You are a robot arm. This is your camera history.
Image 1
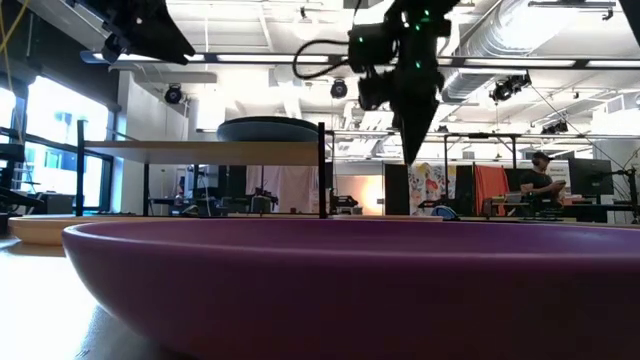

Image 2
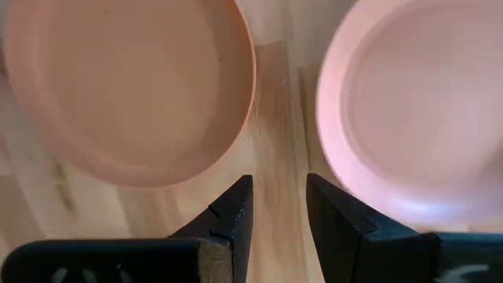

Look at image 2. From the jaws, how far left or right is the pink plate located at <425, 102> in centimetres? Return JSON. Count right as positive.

{"right_cm": 12.2}

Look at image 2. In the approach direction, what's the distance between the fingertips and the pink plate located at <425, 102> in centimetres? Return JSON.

{"estimate_cm": 10.1}

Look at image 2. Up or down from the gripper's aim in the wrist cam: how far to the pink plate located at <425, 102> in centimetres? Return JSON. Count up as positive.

{"up_cm": 1.5}

